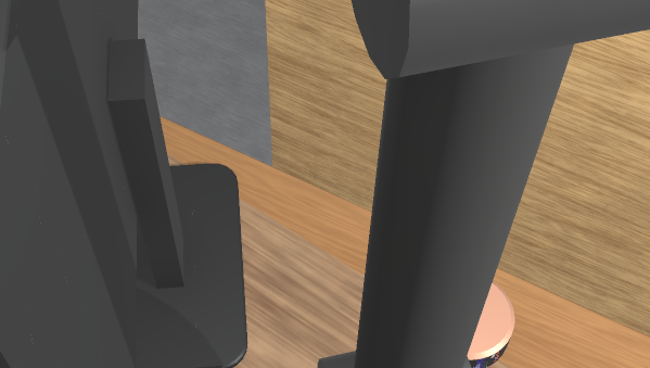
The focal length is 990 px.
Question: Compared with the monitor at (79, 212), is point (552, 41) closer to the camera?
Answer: yes

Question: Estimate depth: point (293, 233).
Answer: Its depth is about 945mm.

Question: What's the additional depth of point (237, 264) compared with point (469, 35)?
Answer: 624mm, approximately.

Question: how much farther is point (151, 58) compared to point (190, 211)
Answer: Roughly 1245mm.

